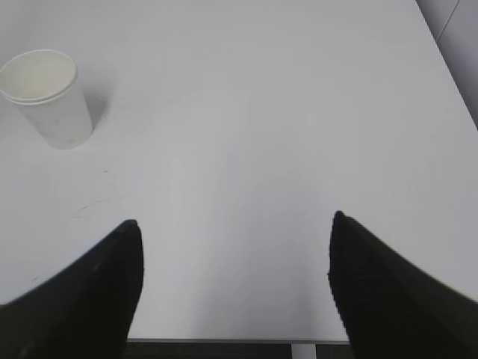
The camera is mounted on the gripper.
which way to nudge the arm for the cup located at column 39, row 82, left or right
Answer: Left.
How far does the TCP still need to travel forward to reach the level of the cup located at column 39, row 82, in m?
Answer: Around 0.257 meters.
